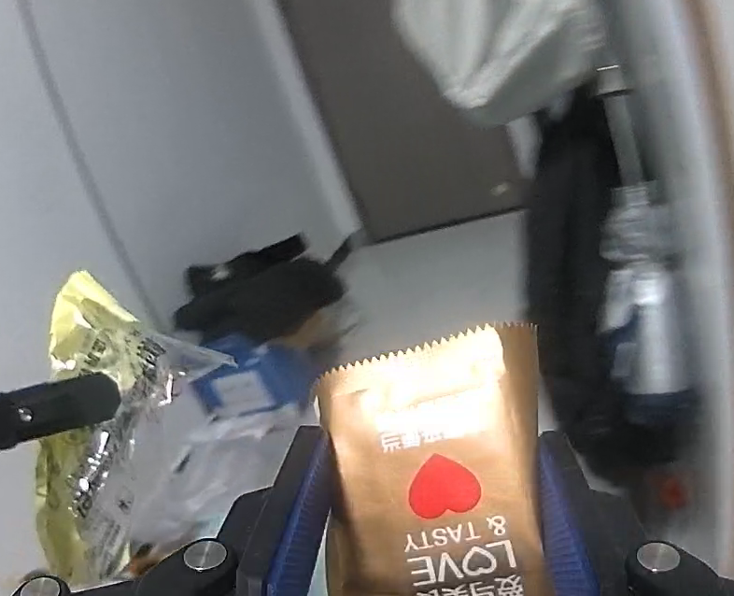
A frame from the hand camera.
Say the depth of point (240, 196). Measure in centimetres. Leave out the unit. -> 211.0
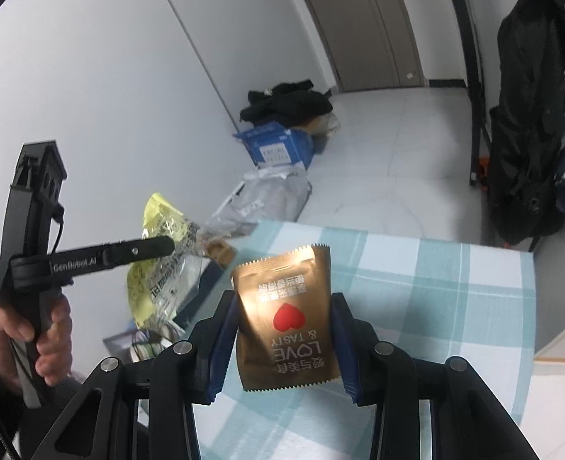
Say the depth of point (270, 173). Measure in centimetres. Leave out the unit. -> 124.3
